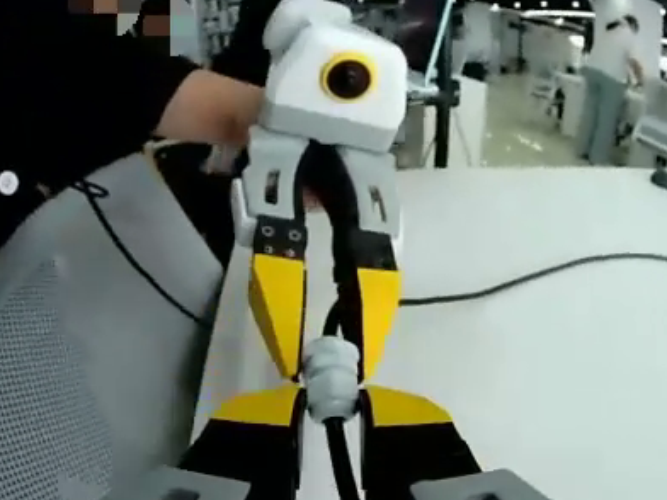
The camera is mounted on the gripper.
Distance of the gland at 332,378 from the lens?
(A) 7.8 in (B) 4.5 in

(B) 4.5 in

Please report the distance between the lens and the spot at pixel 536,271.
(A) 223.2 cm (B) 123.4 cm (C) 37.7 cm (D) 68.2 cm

(C) 37.7 cm

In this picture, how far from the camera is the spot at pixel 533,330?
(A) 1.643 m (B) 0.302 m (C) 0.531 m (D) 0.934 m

(B) 0.302 m

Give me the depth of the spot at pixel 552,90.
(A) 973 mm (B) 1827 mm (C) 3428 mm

(C) 3428 mm

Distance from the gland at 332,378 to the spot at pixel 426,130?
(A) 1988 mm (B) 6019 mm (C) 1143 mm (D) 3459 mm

(A) 1988 mm

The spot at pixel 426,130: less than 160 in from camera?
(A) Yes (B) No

(A) Yes

